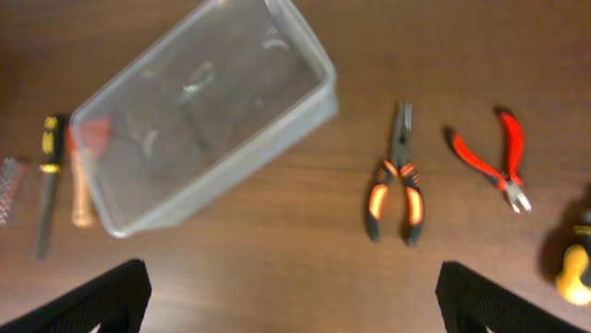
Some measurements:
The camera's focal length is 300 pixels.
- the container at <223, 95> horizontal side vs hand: left
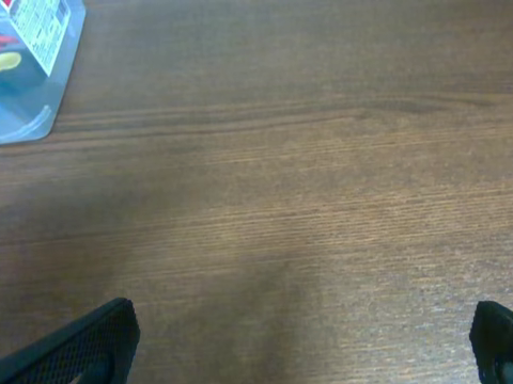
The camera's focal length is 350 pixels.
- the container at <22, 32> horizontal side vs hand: left
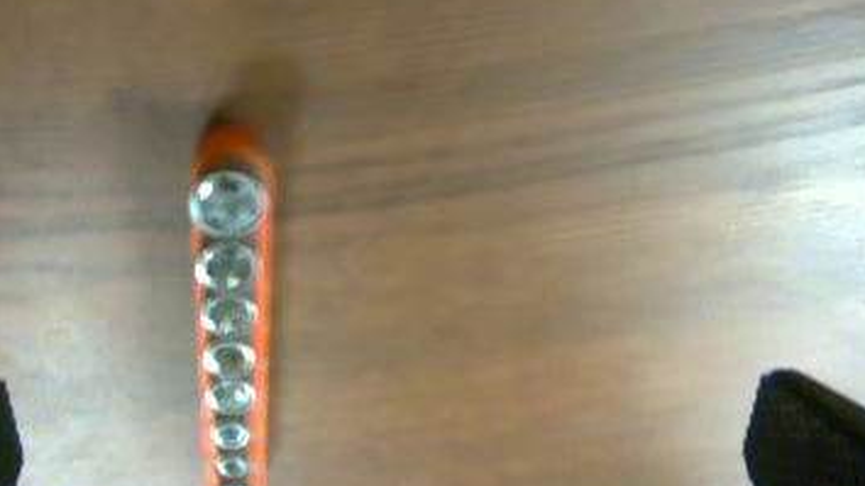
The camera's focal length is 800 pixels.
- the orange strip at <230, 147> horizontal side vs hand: left
